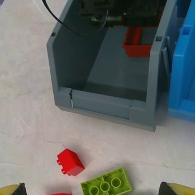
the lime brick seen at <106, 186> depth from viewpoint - 294 mm
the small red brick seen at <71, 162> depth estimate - 310 mm
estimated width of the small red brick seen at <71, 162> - 29 mm
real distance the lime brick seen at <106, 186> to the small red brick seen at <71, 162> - 59 mm
